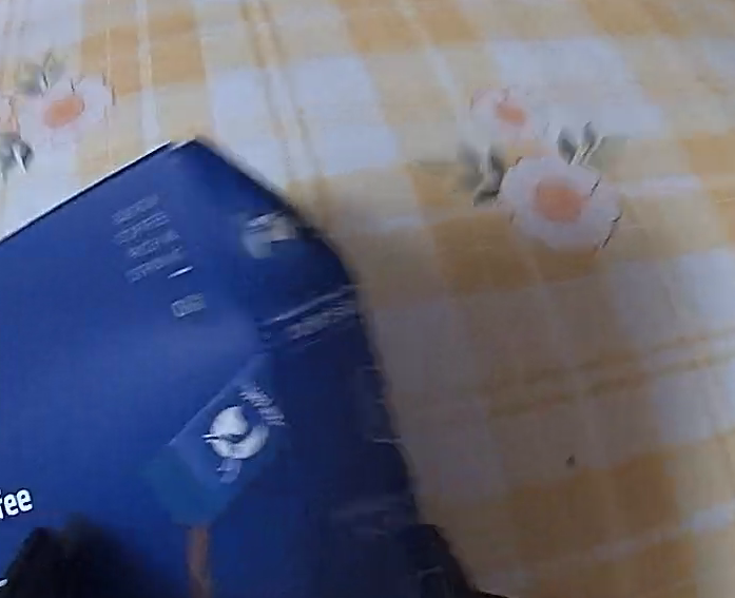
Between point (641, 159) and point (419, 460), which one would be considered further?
point (641, 159)

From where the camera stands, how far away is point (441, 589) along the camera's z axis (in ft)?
0.309

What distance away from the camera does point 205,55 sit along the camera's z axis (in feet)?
0.750

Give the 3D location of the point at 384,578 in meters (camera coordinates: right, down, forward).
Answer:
(0.004, 0.043, 0.094)

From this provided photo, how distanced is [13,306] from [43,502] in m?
0.039

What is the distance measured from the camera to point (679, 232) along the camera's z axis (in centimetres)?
19.7

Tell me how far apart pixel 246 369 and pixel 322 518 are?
28mm

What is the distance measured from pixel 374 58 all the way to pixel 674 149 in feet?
0.375

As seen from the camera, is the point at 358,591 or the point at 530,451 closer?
the point at 358,591

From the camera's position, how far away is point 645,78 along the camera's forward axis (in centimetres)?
23.4

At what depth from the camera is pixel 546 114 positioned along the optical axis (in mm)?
219

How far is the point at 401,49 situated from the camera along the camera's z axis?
232mm

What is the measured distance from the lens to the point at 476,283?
183 millimetres

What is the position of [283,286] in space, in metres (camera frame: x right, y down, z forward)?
(-0.014, -0.002, 0.111)

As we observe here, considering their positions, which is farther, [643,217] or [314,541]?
[643,217]

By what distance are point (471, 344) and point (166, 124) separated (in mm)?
125

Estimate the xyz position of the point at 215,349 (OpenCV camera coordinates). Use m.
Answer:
(-0.025, 0.008, 0.107)

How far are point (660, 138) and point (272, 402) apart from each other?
0.185 m

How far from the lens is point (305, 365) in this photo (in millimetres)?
107

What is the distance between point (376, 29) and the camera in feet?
0.782

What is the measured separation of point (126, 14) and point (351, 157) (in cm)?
12.8

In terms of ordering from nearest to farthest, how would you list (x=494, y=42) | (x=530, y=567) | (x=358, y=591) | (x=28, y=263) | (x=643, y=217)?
(x=358, y=591) → (x=28, y=263) → (x=530, y=567) → (x=643, y=217) → (x=494, y=42)

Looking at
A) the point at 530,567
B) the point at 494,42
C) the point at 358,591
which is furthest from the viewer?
the point at 494,42
